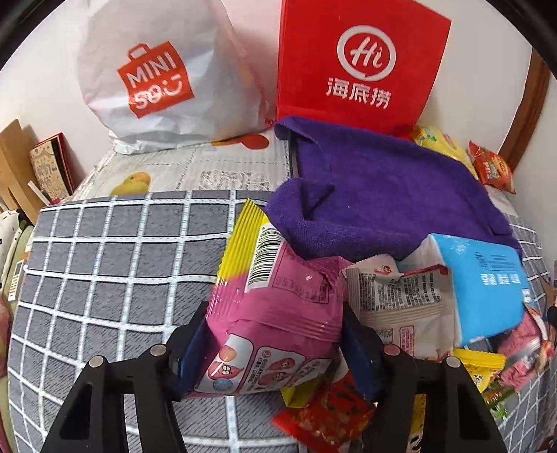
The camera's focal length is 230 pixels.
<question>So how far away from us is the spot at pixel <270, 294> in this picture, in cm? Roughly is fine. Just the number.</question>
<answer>9</answer>
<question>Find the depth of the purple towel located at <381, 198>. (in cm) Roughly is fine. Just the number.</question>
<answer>24</answer>
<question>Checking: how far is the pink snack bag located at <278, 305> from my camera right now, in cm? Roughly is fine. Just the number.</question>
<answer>9</answer>
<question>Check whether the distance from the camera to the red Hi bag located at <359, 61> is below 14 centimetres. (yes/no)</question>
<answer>No.</answer>
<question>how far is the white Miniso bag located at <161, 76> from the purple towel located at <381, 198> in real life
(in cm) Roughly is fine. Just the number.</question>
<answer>30</answer>
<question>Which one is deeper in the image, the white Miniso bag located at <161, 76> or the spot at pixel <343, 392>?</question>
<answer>white Miniso bag located at <161, 76></answer>
